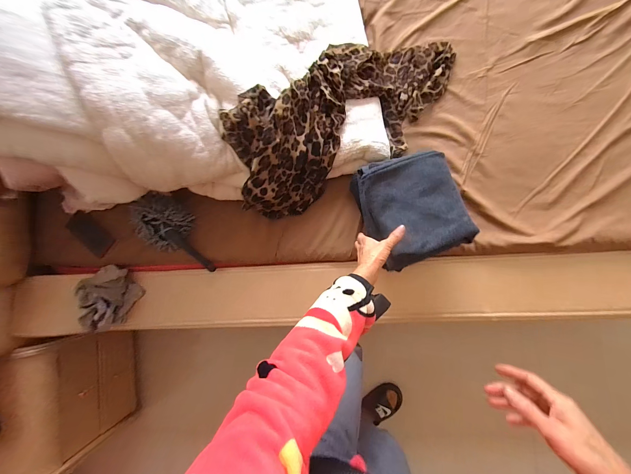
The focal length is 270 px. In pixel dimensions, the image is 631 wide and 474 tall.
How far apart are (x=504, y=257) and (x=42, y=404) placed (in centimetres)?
165.3

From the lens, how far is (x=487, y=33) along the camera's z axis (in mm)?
789

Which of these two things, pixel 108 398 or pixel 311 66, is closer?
pixel 311 66

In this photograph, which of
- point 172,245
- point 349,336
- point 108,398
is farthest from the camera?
point 108,398

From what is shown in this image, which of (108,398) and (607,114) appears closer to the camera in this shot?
(607,114)

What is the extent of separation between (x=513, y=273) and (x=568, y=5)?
76.4cm

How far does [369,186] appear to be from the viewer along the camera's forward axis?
636 millimetres

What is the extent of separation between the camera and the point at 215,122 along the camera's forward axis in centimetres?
68.2

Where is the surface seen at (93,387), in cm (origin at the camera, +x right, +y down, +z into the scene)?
(-90.1, 61.1, 108.8)

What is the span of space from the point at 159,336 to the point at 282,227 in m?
1.310

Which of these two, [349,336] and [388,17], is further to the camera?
[388,17]

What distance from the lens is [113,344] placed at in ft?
3.786

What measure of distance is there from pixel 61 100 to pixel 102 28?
18.3cm

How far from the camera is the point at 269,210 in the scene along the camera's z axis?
0.785 m

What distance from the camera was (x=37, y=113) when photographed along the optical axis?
57.8 centimetres

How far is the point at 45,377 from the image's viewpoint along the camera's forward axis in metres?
1.006

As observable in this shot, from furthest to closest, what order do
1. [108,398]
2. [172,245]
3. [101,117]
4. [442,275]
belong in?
1. [108,398]
2. [172,245]
3. [442,275]
4. [101,117]

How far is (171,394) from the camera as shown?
171.3 centimetres

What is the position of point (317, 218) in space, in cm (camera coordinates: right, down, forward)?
(0.7, -5.7, 83.0)

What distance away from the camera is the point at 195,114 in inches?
26.26

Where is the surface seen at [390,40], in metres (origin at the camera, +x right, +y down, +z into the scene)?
(0.230, -0.601, 0.820)

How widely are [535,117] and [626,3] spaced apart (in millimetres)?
377

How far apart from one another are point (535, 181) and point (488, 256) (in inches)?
9.80
